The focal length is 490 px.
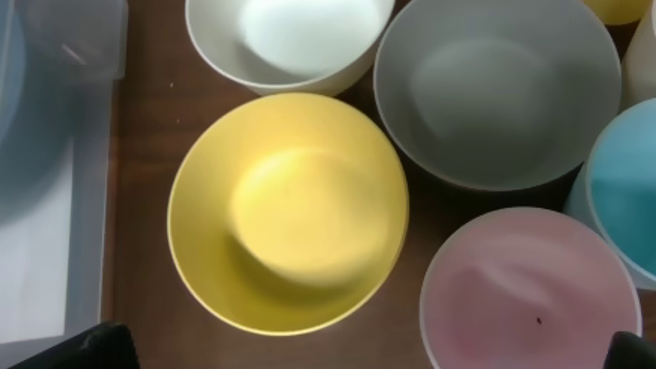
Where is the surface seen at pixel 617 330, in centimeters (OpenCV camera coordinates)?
(10.4, 5.3, 16.7)

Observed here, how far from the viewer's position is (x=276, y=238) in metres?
0.277

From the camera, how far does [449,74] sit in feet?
0.938

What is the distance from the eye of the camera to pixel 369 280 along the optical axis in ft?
0.793

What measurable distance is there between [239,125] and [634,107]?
182 millimetres

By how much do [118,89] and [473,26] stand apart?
23.0 centimetres

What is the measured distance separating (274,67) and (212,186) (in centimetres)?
9.0

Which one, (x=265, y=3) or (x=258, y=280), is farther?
(x=265, y=3)

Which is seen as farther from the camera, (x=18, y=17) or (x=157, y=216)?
(x=157, y=216)

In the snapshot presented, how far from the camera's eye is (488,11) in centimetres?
26.9

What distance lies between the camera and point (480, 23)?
0.276 m

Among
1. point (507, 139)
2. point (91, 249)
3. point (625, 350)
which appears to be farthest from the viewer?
point (91, 249)

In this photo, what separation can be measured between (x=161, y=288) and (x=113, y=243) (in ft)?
0.141

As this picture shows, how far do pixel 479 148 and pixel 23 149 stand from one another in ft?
0.747

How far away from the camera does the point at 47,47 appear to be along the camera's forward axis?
0.258 m

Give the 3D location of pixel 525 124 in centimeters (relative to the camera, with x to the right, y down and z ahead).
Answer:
(11.2, -3.4, 26.9)

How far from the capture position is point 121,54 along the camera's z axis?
1.090ft

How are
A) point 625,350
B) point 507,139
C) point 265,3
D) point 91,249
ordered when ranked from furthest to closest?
point 265,3 → point 91,249 → point 507,139 → point 625,350

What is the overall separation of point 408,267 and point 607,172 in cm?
11.3

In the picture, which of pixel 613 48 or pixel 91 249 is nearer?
pixel 613 48

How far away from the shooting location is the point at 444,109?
281 millimetres

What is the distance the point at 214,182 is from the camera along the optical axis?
0.268 meters

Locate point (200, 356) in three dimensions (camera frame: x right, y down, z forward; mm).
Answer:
(-69, 93, 269)
